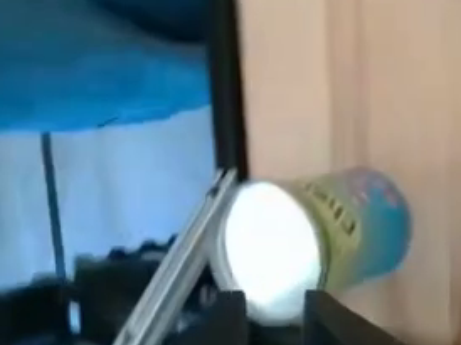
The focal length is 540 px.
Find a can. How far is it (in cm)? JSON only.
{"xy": [312, 233], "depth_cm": 24.4}
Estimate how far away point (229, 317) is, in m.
0.09
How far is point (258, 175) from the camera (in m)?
0.38
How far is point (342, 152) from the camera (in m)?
0.33
